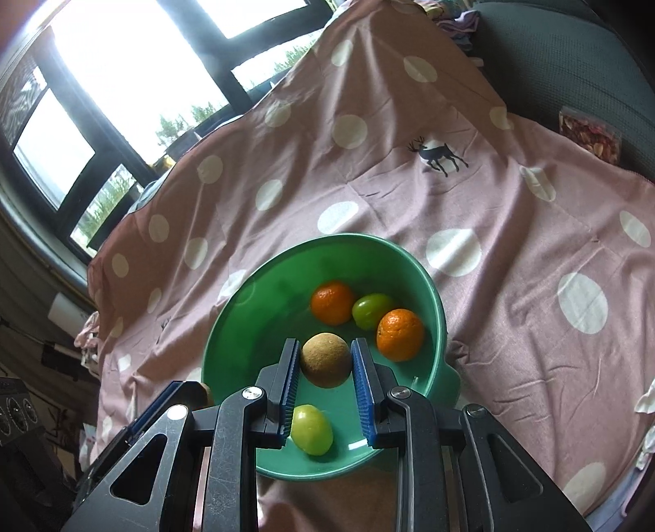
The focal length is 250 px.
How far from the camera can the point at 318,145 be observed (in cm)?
44.4

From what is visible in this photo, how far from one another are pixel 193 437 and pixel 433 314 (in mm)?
154

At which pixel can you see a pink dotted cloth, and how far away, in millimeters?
(512, 204), 229 millimeters

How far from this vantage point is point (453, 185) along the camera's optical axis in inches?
12.37

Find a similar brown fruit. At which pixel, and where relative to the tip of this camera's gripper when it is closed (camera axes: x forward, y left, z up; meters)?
[325,360], offset (-0.020, 0.002, 0.001)

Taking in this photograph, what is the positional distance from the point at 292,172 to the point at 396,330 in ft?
1.275

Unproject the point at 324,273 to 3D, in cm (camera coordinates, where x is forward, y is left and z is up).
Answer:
(26.3, 0.2, 0.8)

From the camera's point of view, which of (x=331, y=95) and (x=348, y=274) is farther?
(x=331, y=95)

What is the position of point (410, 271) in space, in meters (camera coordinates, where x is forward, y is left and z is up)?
(0.179, -0.062, 0.007)

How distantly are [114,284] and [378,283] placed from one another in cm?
75.1

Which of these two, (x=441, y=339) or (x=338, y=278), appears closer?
(x=441, y=339)

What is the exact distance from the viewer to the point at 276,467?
0.139 m

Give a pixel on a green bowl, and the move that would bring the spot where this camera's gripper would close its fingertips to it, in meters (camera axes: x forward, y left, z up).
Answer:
[217, 327], offset (0.101, 0.109, -0.009)

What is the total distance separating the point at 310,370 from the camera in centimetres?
11.1

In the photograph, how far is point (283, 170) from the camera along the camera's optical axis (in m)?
0.466

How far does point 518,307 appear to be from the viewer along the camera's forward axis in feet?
0.603

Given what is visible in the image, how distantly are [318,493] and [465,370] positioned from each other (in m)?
0.164

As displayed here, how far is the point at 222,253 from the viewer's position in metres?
0.453

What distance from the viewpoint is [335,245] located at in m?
0.235

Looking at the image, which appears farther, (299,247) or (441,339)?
(299,247)
